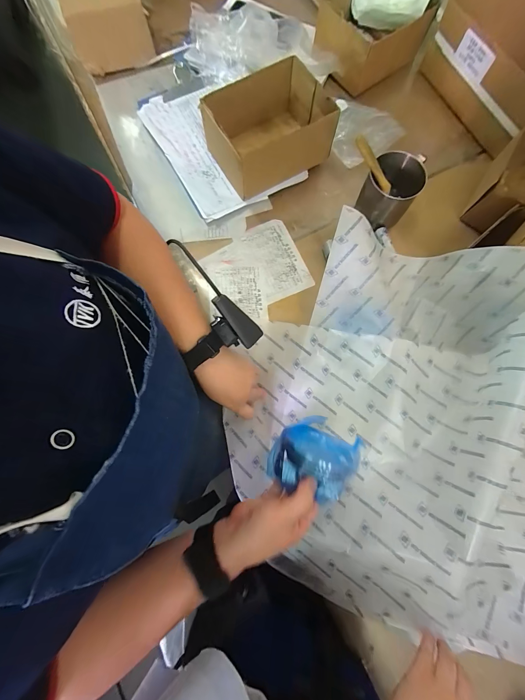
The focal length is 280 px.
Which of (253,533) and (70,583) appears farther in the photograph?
(253,533)

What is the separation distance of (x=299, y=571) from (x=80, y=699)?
27.7 cm

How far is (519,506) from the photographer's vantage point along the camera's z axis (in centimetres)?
40.1

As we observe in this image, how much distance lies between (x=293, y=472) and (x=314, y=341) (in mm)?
194

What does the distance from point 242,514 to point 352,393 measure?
8.92 inches

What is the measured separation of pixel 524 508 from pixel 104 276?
605 mm

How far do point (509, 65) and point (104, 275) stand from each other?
0.717 meters

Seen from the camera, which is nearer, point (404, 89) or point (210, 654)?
point (210, 654)

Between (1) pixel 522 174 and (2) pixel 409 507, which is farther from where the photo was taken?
(1) pixel 522 174

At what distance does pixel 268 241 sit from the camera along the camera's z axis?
510 millimetres

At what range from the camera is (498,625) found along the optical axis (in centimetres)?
34.4

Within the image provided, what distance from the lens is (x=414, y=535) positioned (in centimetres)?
33.2

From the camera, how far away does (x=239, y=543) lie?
0.272 meters

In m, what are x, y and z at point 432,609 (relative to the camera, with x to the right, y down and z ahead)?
(0.201, 0.307, 0.323)

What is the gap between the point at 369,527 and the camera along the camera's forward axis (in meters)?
0.351

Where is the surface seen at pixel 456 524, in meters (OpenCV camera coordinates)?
(0.228, 0.205, 0.322)

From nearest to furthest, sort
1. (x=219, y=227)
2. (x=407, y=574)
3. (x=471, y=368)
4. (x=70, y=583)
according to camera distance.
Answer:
(x=70, y=583) < (x=407, y=574) < (x=471, y=368) < (x=219, y=227)

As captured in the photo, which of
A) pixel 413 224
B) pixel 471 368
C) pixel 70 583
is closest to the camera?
pixel 70 583

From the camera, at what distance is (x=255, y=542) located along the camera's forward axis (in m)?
0.271

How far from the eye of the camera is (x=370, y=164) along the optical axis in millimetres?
434

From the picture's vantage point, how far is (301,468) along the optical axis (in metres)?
0.310

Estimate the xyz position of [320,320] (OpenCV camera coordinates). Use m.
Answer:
(0.088, -0.045, 0.422)

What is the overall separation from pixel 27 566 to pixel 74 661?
0.641ft
